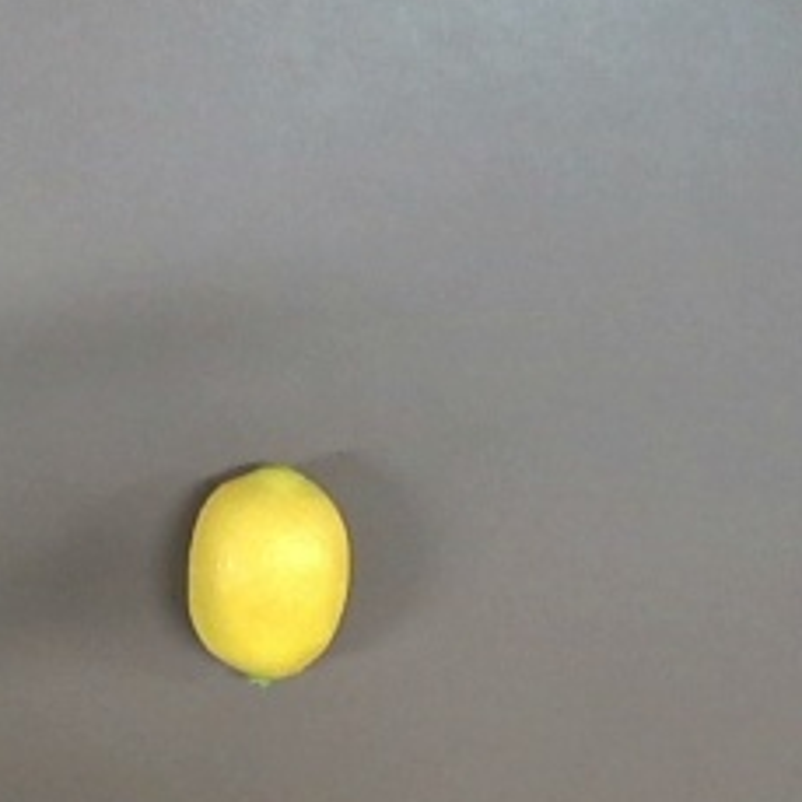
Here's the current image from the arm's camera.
Does a 5 centimeters opening suffice to grasp the lemon seen at 271,572 across its width? (yes/no)
Answer: No
Depth of the lemon seen at 271,572 from the viewer? Reply in plain English.
Answer: I'd estimate 51.2 centimeters.
